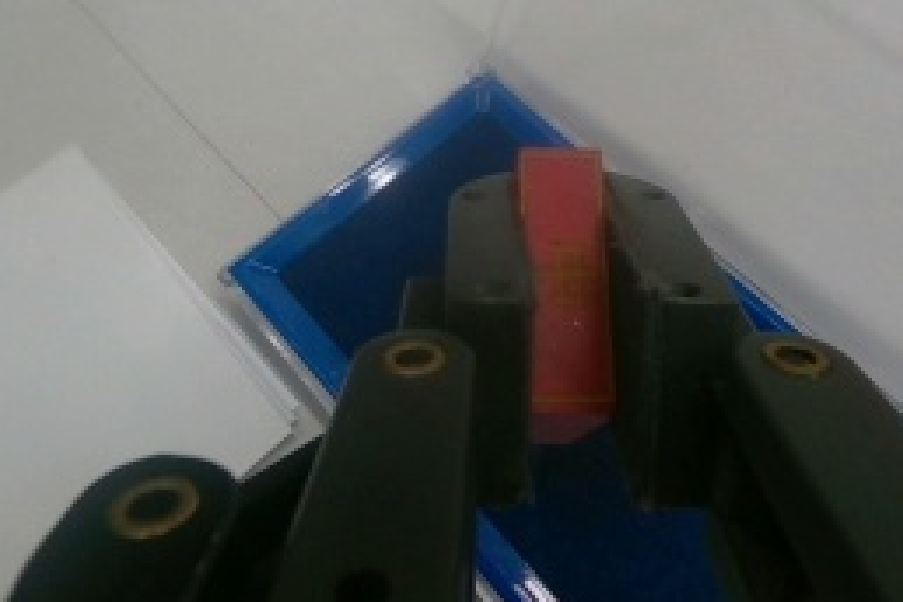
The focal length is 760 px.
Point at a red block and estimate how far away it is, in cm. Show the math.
Location: (558, 176)
Endpoints: (559, 151), (573, 437)
Size in the image = √((573 − 559)² + (437 − 151)²) = 286 px
True size ≈ 3.8 cm
Distance = focal length × true size / size in the image = 760 × 3.8 / 286 = 10.1 cm
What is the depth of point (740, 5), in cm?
23.0
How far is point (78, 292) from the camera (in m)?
0.193
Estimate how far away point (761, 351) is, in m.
0.071
